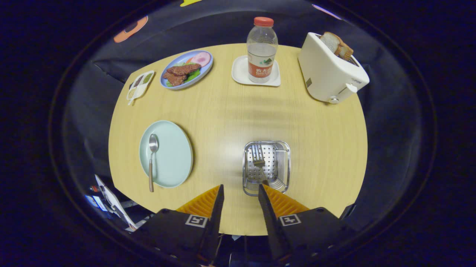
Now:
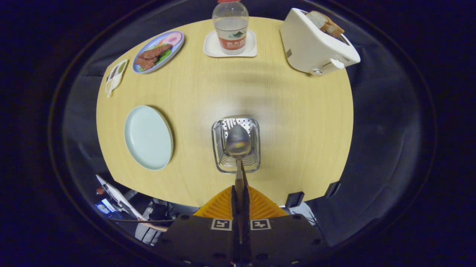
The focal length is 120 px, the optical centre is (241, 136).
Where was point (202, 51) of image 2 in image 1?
[230, 76]
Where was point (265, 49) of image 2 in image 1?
[287, 79]
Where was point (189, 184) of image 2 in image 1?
hidden
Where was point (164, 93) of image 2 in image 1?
[190, 113]
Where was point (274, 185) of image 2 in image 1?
hidden
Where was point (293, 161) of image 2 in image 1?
[313, 189]
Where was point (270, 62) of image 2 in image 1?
[292, 92]
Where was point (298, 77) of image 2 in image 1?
[317, 107]
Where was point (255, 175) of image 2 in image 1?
hidden
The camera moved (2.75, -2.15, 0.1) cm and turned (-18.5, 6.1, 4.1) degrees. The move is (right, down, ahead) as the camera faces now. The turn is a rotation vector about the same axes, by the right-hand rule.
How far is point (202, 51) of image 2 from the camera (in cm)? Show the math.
In image 1: (230, 76)
Lens distortion: too large to triangulate
Depth by eye ≈ 23.6 cm
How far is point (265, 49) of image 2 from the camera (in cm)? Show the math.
In image 1: (287, 79)
Lens distortion: too large to triangulate
Depth by eye ≈ 24.0 cm
